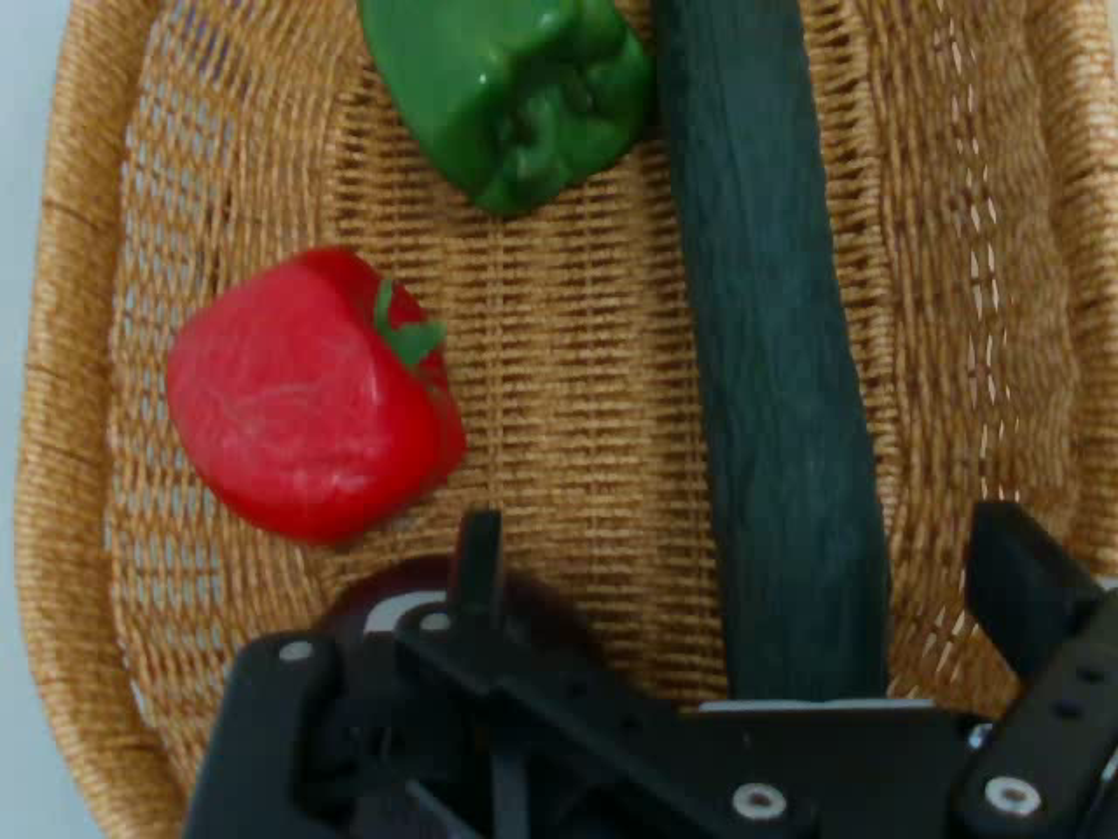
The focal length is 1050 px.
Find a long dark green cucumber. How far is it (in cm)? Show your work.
Location: (778, 402)
Edges: (697, 357), (848, 339)
Size in pixels = √((848 - 697)² + (357 - 339)²) = 152 px
Actual size ≈ 3.3 cm
Distance from the camera = focal length × actual size / size in pixels = 1050 × 3.3 / 152 = 22.8 cm
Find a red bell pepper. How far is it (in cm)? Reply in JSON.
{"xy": [311, 422], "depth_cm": 25.7}
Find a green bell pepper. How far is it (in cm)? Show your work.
Location: (510, 79)
Edges: (395, 108), (647, 108)
Size in pixels = 647 - 395 = 252 px
Actual size ≈ 6.9 cm
Distance from the camera = focal length × actual size / size in pixels = 1050 × 6.9 / 252 = 28.8 cm
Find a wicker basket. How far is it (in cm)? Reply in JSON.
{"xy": [979, 263], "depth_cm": 25.8}
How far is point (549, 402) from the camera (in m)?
0.301
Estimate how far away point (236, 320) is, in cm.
26.3
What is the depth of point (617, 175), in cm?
31.2
